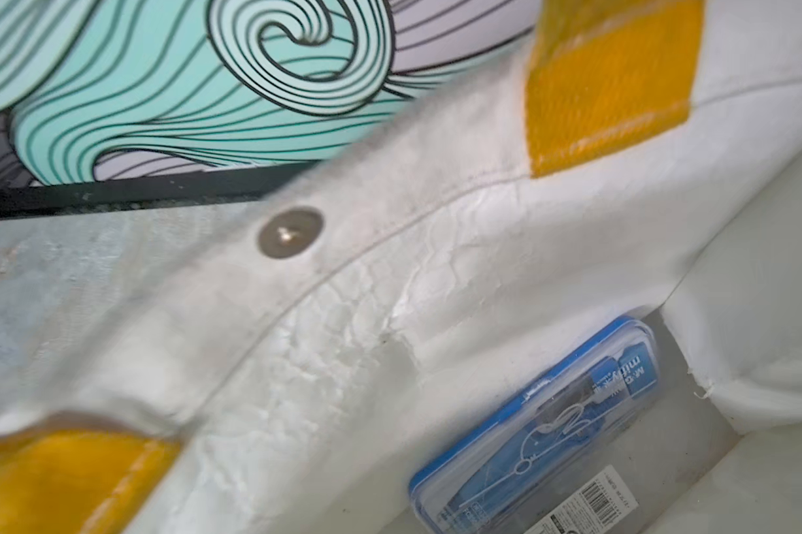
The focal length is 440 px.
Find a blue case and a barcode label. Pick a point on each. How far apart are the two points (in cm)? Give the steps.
Blue case: at (582, 400), depth ≈ 23.4 cm
Barcode label: at (595, 495), depth ≈ 24.4 cm
Offset in the image plane ≈ 5.2 cm
Depth offset = 24.4 - 23.4 = 1.0 cm
Total distance = sqrt(offset in the image plane^2 + depth offset^2) = sqrt(5.2^2 + 1.0^2) = 5.3 cm
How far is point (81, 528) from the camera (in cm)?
8.5
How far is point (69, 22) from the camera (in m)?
0.257
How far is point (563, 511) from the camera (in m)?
0.243
